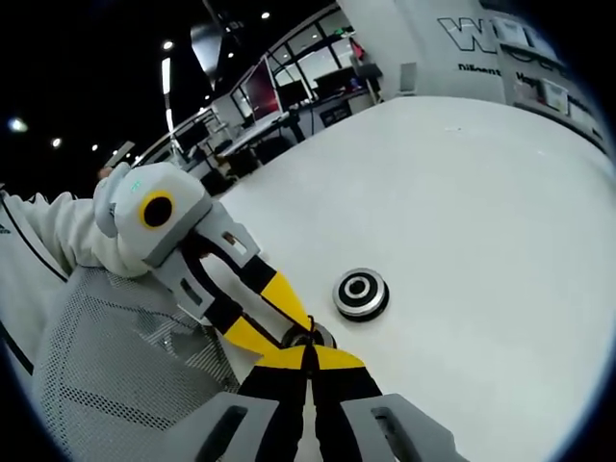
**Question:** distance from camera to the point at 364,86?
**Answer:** 158.2 centimeters

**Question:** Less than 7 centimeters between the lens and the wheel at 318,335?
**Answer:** no

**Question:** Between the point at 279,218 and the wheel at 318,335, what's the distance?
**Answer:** 20.6 centimeters

